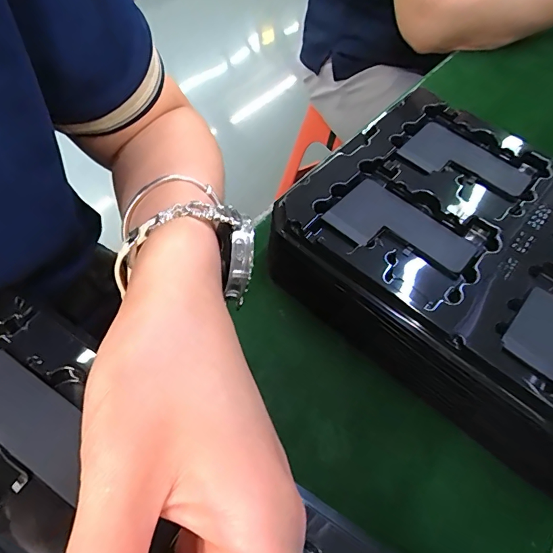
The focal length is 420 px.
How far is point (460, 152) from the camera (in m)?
0.333
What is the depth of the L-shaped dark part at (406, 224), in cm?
29.4
